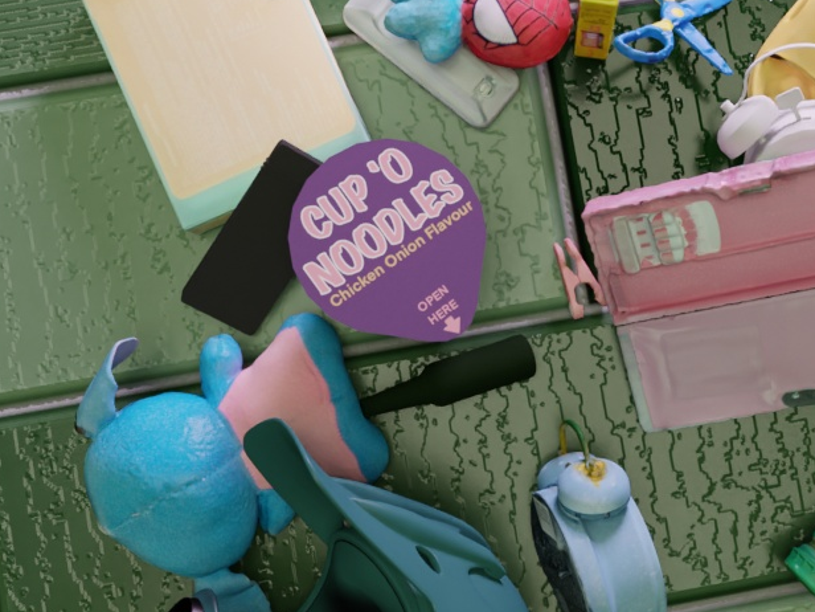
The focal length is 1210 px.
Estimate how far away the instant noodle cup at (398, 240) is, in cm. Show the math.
Edges: (387, 140), (387, 336)
Physical span ≈ 13.1 cm
Span in the image = 336 - 140 = 196 px
Depth = focal length × physical span / span in the image = 1210 × 13.1 / 196 = 80.9 cm
